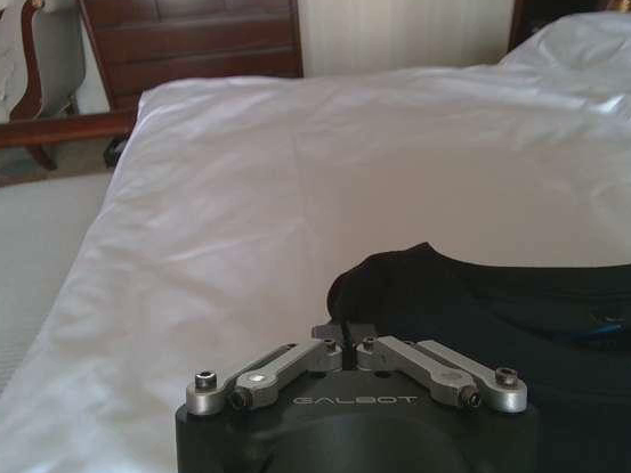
Question: what is distance of the surface at column 33, row 63 to the camera
[A] 128.7 centimeters [B] 368.1 centimeters [C] 217.6 centimeters
Answer: C

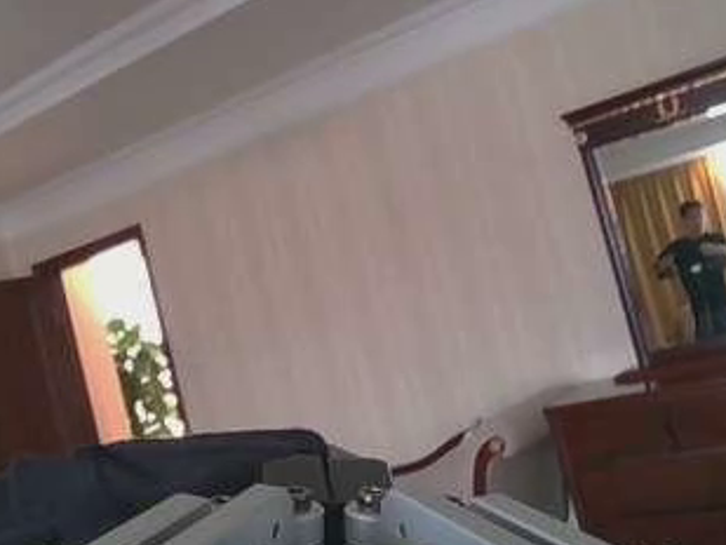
Question: what is distance of the surface at column 576, row 125 to the camera
[A] 193.5 centimeters [B] 350.6 centimeters [C] 635.4 centimeters
Answer: B

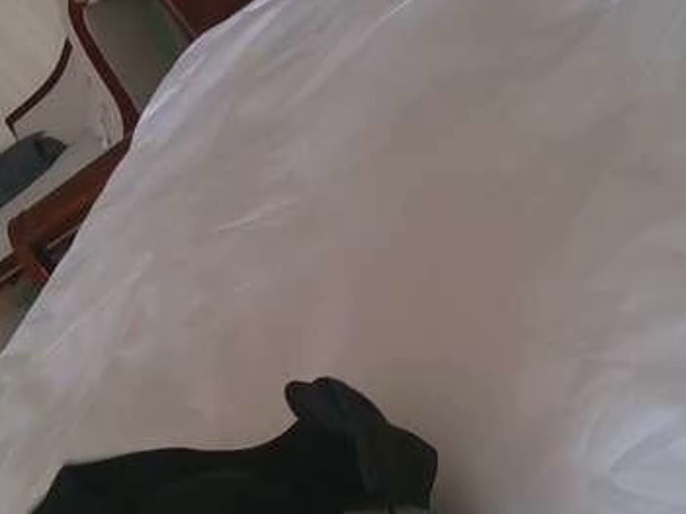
Question: what is distance of the surface at column 264, row 389 to the camera
[A] 38.8 centimeters [B] 64.6 centimeters [C] 14.0 centimeters [D] 23.3 centimeters
Answer: A

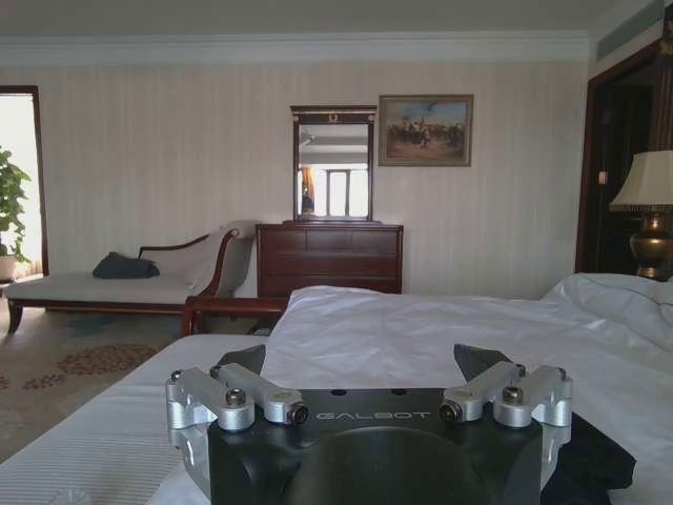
Question: what is distance of the surface at column 641, row 91 to the camera
[A] 160.9 centimeters [B] 311.9 centimeters [C] 604.9 centimeters [D] 83.0 centimeters
Answer: B

